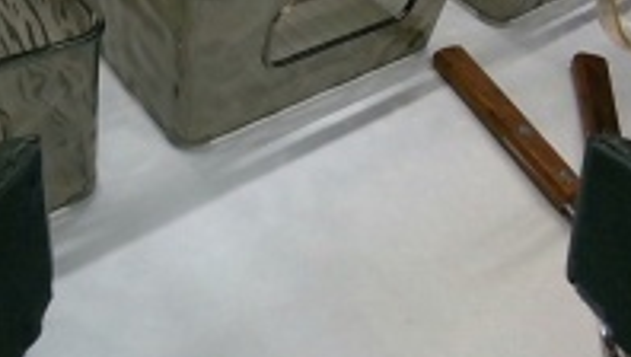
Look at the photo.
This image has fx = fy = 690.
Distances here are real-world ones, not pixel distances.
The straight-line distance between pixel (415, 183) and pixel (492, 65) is 0.099 m.
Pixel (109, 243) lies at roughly 0.238 m from the camera.
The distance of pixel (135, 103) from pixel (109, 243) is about 0.071 m.
